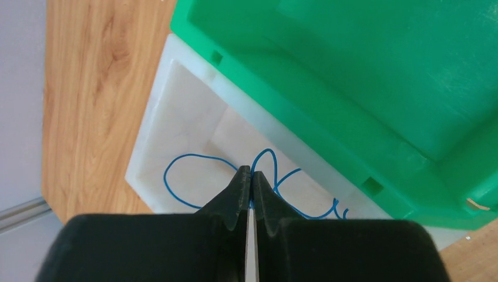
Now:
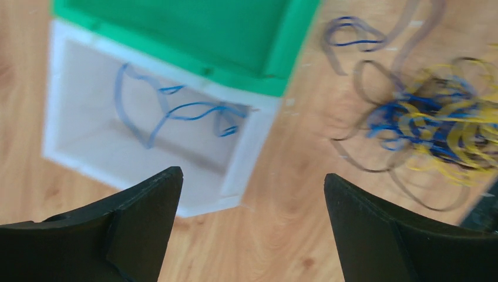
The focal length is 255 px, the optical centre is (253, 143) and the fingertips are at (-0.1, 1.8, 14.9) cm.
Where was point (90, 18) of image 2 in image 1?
[213, 45]
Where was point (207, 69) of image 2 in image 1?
[378, 184]
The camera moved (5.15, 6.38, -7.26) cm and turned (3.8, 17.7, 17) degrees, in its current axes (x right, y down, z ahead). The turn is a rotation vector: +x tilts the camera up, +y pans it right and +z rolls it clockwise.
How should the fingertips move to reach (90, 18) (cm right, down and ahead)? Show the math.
In image 1: (213, 45)
Lens distortion: small
With the camera's turn undone = (213, 45) rotated by (-3.8, -17.7, -17) degrees = (100, 83)
Parallax in y = 83 - 18 = 65 px
Pixels from centre = 83 - 143 = -60 px
Depth = (focal length * move down - pixels from centre * move ahead) / parallax = (255 * 6.38 - (-60) * (-7.26)) / 65 = (1626.9 - 435.6) / 65 = 1191.3 / 65 = 18.3 cm
Right of the camera ≈ -11.9 cm
Down from the camera ≈ -9.1 cm
From the fingertips = (right, down, depth) - fingertips = (-11.9, -9.1, 18.3) - (-0.1, 1.8, 14.9) = (-11.8, -10.9, 3.4) cm
Between the fingers? no
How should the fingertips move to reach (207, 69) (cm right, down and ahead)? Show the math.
In image 1: (378, 184)
Lens distortion: small
With the camera's turn undone = (378, 184) rotated by (-3.8, -17.7, -17) degrees = (300, 172)
Parallax in y = 172 - 69 = 103 px
Pixels from centre = 172 - 143 = 29 px
Depth = (focal length * move down - pixels from centre * move ahead) / parallax = (255 * 6.38 - 29 * (-7.26)) / 103 = (1626.9 - (-210.54)) / 103 = 1837.44 / 103 = 17.8 cm
Right of the camera = (x - centre x) * depth / focal length = (207 - 253) * 17.8 / 255 = -3.2 cm
Down from the camera = (y - centre y) * depth / focal length = (69 - 143) * 17.8 / 255 = -5.2 cm
From the fingertips = (right, down, depth) - fingertips = (-3.2, -5.2, 17.8) - (-0.1, 1.8, 14.9) = (-3.1, -7.0, 2.9) cm
Between the fingers? no
